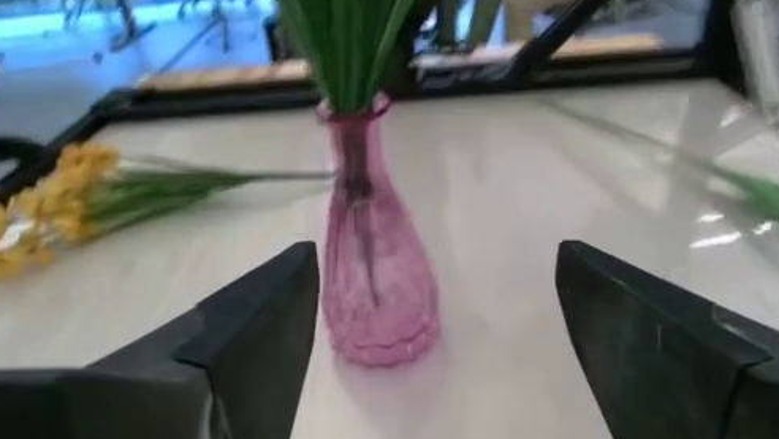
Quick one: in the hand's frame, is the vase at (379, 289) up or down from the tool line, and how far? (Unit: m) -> 0.074 meters down
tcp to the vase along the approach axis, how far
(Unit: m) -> About 0.109 meters
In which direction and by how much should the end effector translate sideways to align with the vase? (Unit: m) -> 0.015 meters to the left
